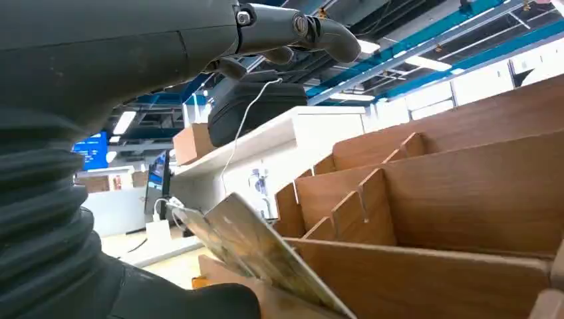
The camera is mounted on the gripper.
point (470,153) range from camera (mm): 136
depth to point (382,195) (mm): 177
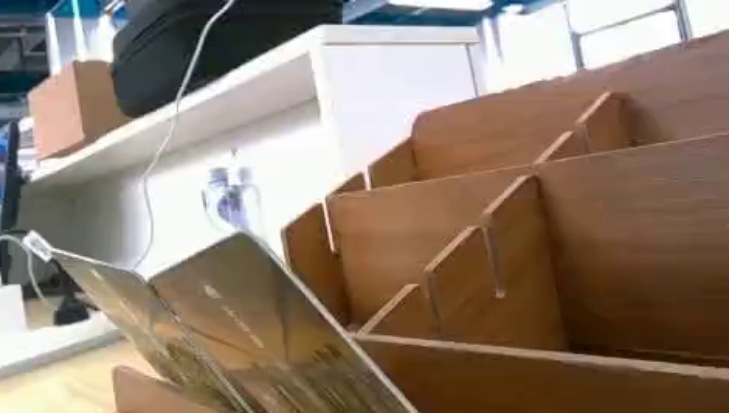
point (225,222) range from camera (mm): 967
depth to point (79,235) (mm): 1402
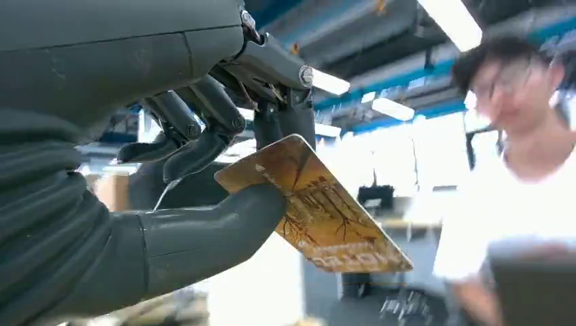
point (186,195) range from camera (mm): 622
